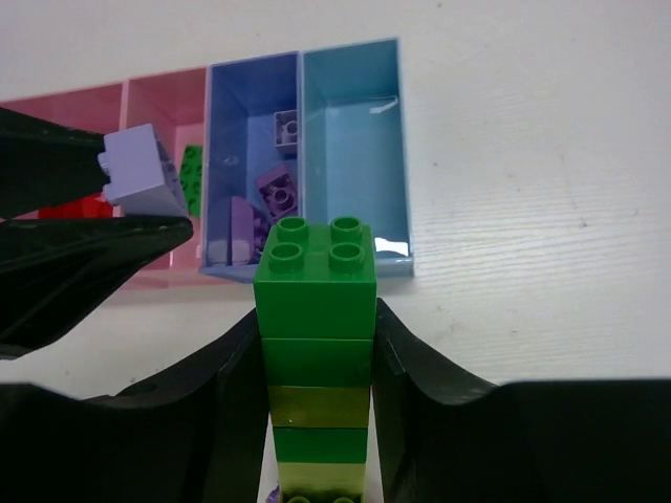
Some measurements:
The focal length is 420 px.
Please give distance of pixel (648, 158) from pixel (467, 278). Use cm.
Around 16.7 cm.
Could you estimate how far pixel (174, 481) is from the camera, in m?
Approximately 0.061 m.
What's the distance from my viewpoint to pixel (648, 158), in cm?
It's about 31.7 cm away.
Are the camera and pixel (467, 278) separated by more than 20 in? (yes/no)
no
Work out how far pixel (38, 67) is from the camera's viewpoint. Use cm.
Looks like 45.7 cm.
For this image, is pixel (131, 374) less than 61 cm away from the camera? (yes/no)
yes
